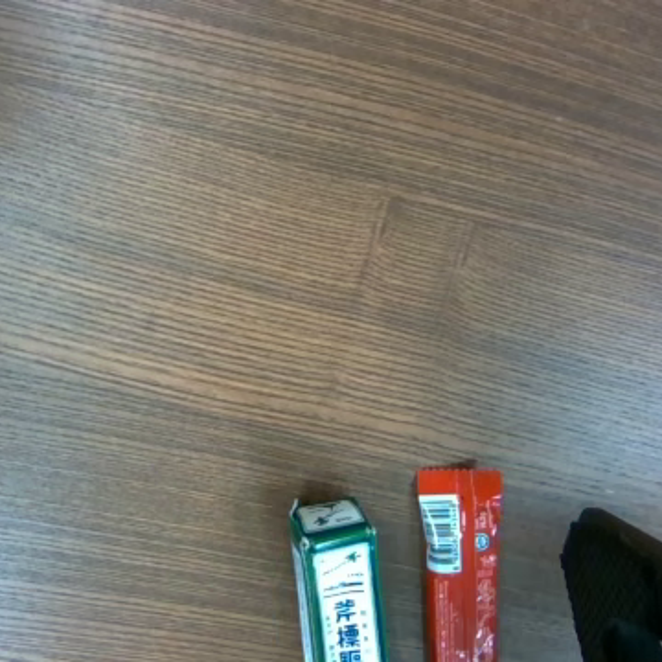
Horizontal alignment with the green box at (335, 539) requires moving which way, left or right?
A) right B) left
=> A
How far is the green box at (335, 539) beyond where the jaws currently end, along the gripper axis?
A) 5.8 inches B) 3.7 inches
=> B
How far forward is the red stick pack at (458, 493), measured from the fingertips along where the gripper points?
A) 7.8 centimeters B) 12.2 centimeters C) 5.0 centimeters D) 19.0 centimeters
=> B
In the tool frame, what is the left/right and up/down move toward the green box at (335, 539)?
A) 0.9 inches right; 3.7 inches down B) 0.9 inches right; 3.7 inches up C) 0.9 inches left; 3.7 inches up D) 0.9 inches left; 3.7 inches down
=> A
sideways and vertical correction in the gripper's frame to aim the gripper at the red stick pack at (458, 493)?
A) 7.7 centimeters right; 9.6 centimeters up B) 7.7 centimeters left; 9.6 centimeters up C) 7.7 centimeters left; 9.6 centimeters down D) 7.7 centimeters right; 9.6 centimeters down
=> D
